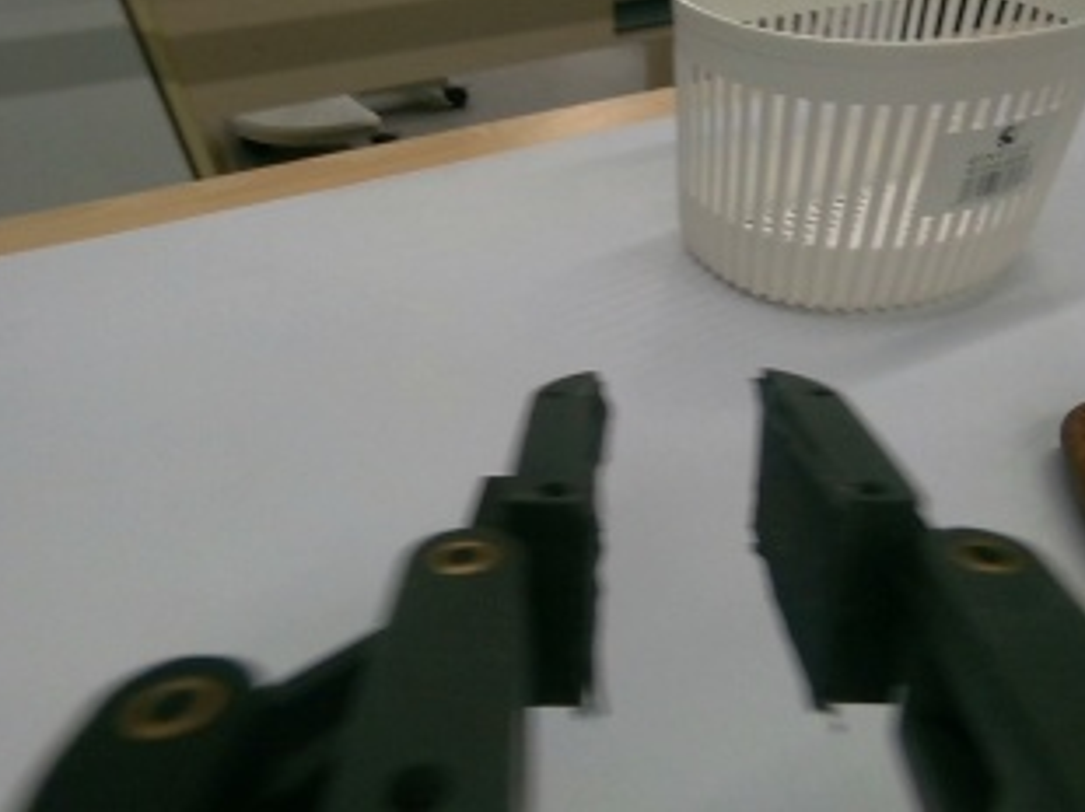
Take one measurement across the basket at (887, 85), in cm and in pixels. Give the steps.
True size ≈ 13.4 cm
Edges: (680, 141), (1065, 141)
Size in the image = 1065 − 680 = 385 px
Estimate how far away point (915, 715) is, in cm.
7.2
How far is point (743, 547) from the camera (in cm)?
21.0
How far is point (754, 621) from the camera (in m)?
0.19
